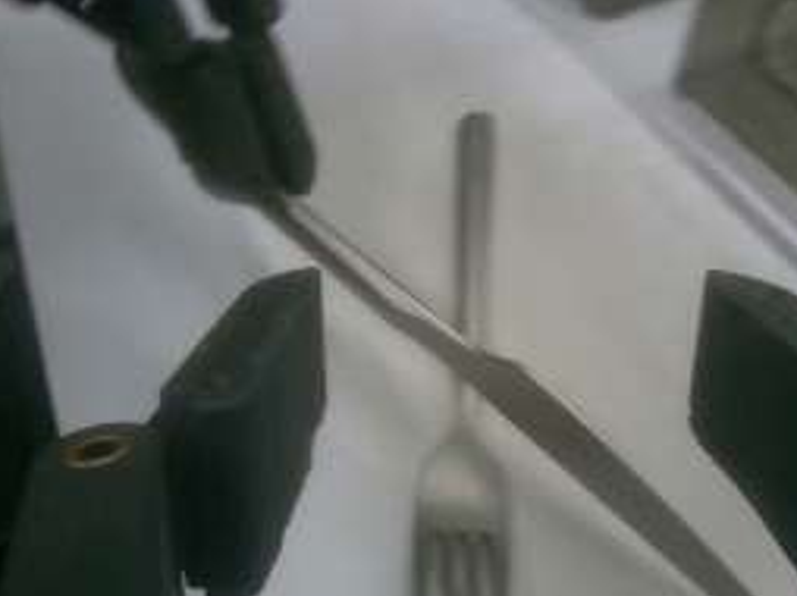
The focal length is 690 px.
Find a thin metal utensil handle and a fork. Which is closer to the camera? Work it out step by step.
Thin metal utensil handle: at (509, 387), depth ~ 19.0 cm
Fork: at (459, 534), depth ~ 16.7 cm
Compare the depths: 16.7 < 19.0
Closer: fork
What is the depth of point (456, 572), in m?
0.162
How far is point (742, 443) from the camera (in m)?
0.086
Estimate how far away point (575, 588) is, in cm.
16.4
